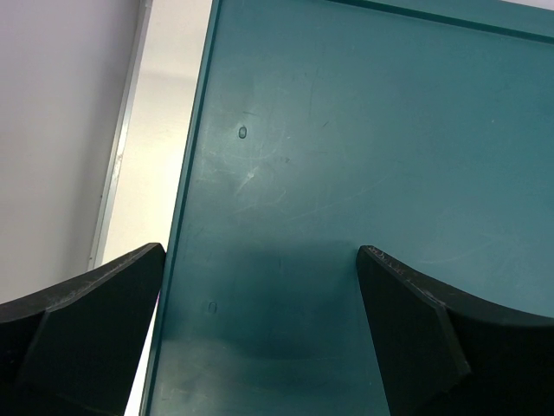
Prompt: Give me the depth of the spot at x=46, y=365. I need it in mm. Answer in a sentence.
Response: The estimated depth of the spot at x=46, y=365 from the camera is 72 mm.

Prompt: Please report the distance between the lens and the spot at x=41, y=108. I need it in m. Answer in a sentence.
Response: The distance from the camera to the spot at x=41, y=108 is 0.313 m.

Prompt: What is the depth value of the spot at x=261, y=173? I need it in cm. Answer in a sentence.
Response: From the viewpoint of this photo, the spot at x=261, y=173 is 15.1 cm away.

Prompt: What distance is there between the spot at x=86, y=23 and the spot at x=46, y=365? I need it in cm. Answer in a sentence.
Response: The direct distance between the spot at x=86, y=23 and the spot at x=46, y=365 works out to 39.6 cm.

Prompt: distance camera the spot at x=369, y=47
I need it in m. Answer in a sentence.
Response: From the viewpoint of this photo, the spot at x=369, y=47 is 0.157 m away.

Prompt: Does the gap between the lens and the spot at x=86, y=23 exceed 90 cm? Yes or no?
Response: No.

